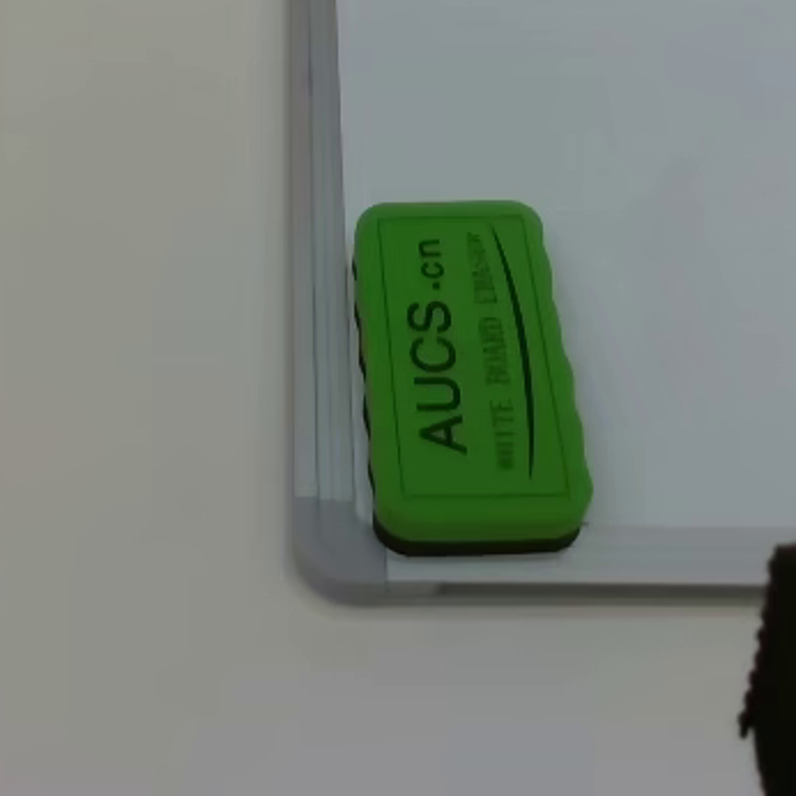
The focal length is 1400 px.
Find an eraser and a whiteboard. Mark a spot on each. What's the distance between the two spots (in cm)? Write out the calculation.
Eraser: at (479, 472), depth ≈ 35.6 cm
Whiteboard: at (725, 37), depth ≈ 49.2 cm
Offset in the image plane ≈ 16.6 cm
Depth offset = 49.2 − 35.6 = 13.6 cm
Distance = √(offset in the image plane² + depth offset²) = √(16.6² + 13.6²) = 21.5 cm
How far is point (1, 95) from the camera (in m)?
0.467
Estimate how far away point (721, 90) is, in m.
0.476
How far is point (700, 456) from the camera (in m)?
0.391
